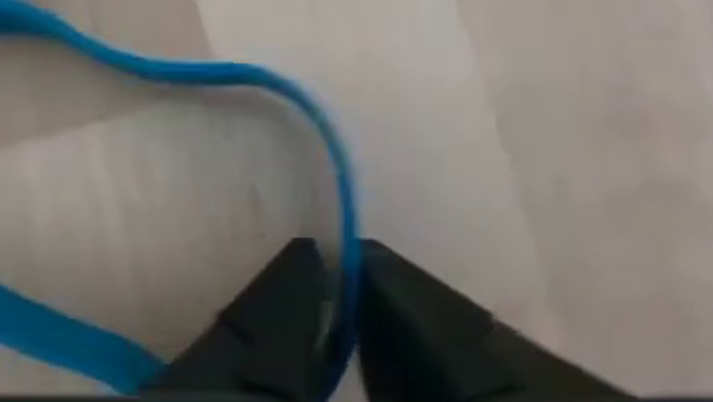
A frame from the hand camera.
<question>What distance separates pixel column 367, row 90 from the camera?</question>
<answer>11.4 cm.</answer>
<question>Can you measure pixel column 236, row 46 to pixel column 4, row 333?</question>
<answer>6.0 cm.</answer>
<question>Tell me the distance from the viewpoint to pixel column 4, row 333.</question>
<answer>9.0 cm.</answer>
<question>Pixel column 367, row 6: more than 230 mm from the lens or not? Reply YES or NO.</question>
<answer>NO.</answer>
